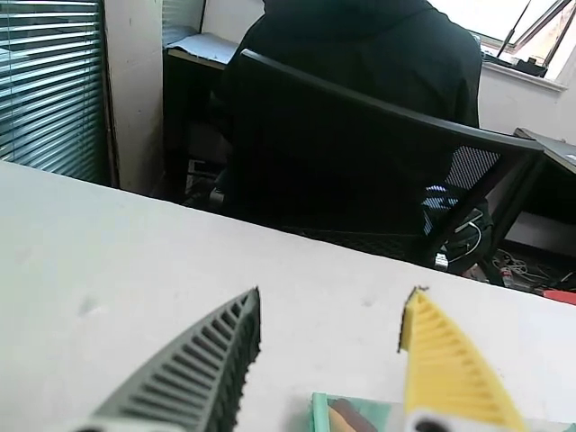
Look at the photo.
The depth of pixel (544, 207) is 216.0 centimeters.
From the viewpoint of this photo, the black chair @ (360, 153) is 66.3 centimeters away.
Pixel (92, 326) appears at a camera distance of 33.5 centimeters.
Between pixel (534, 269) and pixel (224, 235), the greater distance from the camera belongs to pixel (534, 269).
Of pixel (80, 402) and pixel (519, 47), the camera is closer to pixel (80, 402).
